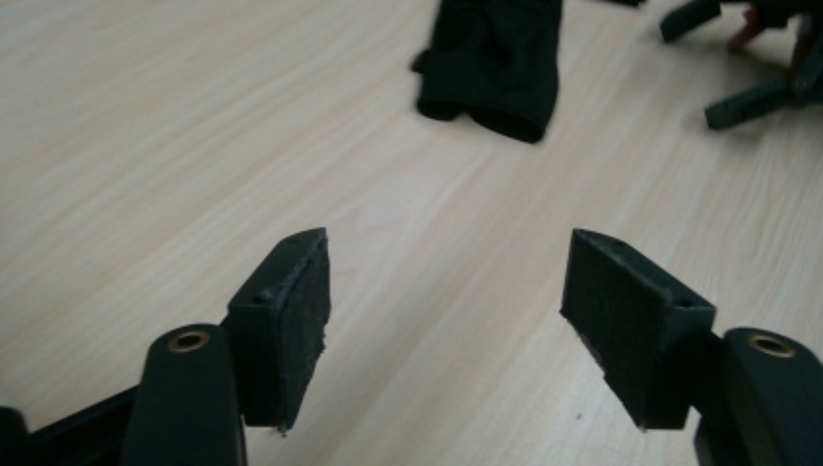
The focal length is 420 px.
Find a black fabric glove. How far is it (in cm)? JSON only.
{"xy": [488, 65], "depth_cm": 27.8}
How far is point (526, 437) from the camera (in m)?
0.18
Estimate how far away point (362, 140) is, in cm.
25.7
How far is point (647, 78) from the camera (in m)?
0.32
